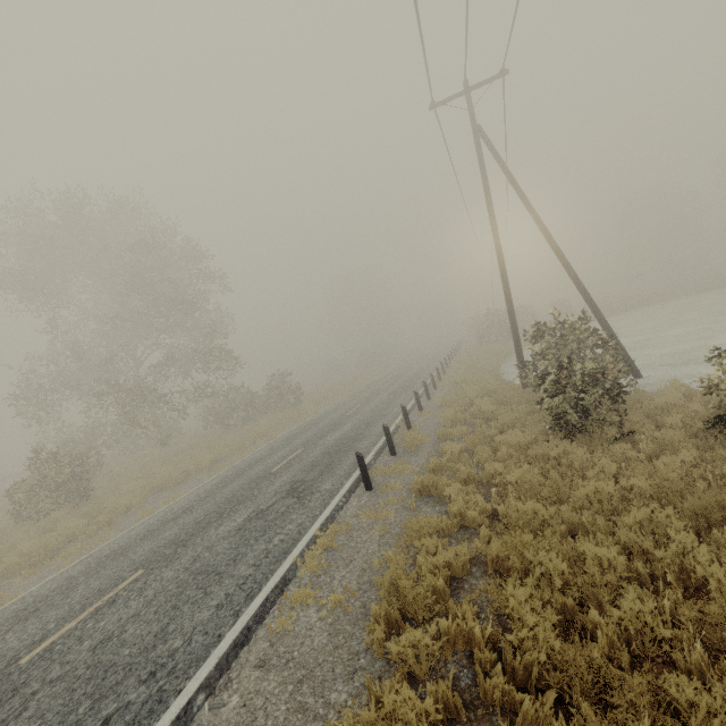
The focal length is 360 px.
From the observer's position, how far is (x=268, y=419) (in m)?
27.7

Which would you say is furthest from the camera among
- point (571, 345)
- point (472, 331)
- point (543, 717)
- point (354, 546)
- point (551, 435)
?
point (472, 331)

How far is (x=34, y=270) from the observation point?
69.4 ft

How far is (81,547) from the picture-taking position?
11.2 metres

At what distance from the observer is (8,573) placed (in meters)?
10.9

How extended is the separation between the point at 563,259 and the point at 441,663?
13.5 meters

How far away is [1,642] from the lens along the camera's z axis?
662 centimetres

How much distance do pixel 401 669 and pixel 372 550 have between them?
2.84m

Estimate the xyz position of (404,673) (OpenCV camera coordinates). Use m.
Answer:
(0.44, 3.26, 3.82)

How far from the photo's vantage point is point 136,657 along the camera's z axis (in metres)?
5.25

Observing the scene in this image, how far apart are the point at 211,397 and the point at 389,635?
2545cm

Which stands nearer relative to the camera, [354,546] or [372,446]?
[354,546]

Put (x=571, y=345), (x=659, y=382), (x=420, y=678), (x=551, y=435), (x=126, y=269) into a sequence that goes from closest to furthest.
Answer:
(x=420, y=678)
(x=551, y=435)
(x=571, y=345)
(x=659, y=382)
(x=126, y=269)

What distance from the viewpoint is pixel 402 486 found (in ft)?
29.5

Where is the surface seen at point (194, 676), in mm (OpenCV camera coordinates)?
(-2173, 4047, 4684)

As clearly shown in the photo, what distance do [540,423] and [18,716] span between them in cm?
1103

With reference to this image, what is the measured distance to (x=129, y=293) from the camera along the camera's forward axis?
23250 mm

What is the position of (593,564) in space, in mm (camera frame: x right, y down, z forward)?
(2772, 2418, 4359)

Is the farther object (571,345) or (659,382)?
(659,382)

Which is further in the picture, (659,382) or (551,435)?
(659,382)

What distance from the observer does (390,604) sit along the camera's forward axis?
4.79 metres

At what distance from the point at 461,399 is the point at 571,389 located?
295 inches
